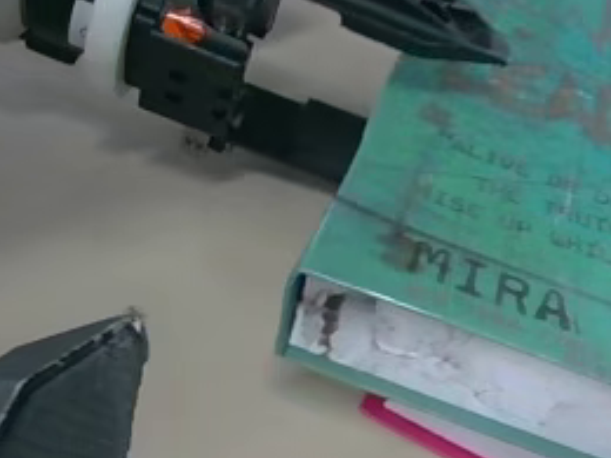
Operator: How far from the spot at pixel x=374, y=231 is the spot at pixel x=92, y=5? Report lengths in centimeters. Format: JSON
Robot: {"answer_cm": 10.1}
Operator: Is the camera closer to the spot at pixel x=337, y=132 than to the spot at pixel x=447, y=250? Format: JSON
Robot: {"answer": false}
Operator: Based on this photo, what's the distance between the spot at pixel x=337, y=132 and the spot at pixel x=316, y=257? Report lengths in centimeters. Format: JSON
Robot: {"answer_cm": 8.4}
